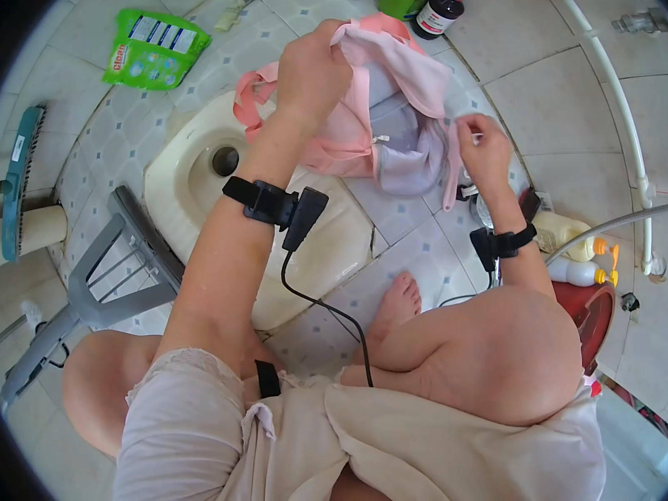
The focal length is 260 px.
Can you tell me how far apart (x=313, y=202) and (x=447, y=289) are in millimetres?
442

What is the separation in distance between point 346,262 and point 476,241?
0.856 feet

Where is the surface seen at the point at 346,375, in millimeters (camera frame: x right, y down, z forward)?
(17, 205, 386)

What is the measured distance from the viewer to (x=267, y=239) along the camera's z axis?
0.809ft

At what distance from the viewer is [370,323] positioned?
54.4cm

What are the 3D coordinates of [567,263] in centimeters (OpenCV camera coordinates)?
(56.4, 3.2, 42.9)

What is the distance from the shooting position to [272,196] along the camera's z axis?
0.238 meters

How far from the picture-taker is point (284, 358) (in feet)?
1.865

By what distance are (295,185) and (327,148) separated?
0.131m

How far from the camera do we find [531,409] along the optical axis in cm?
11.5

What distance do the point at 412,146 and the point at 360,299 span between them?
33.7cm

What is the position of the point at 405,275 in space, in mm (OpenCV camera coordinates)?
(151, 54, 530)

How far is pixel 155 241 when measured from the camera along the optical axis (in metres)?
0.453

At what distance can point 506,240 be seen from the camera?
30.7cm

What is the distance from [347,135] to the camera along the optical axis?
33.8cm

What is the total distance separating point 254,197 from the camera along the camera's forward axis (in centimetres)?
22.8

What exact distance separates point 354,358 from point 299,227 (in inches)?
16.64

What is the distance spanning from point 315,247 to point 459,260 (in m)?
0.328
